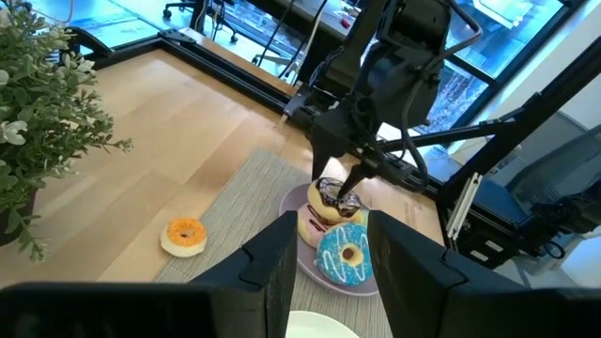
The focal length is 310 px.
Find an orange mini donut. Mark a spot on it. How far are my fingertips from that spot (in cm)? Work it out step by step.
Where the fingertips would meet: at (331, 225), depth ≈ 11.0 cm
Orange mini donut: at (184, 234), depth ≈ 35.4 cm
Ahead = object depth - fingertip depth = 35.4 - 11.0 = 24.4 cm
Right of the fingertips ≈ -14.9 cm
Down from the fingertips ≈ 5.4 cm
Distance = √(ahead² + right² + down²) = √(24.4² + (-14.9)² + 5.4²) = 29.1 cm
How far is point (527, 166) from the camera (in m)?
2.00
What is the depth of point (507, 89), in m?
2.98
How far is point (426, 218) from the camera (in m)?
0.69
